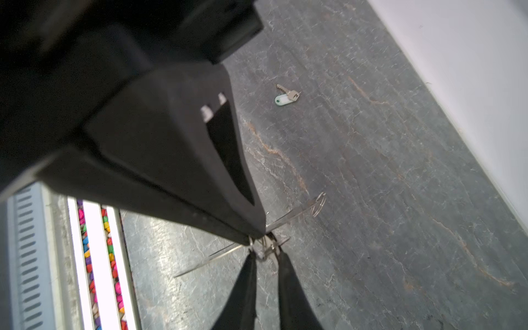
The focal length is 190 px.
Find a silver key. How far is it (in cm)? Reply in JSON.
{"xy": [292, 94], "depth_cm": 39.8}
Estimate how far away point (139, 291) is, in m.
0.26
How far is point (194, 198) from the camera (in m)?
0.06
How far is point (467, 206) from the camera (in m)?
0.38
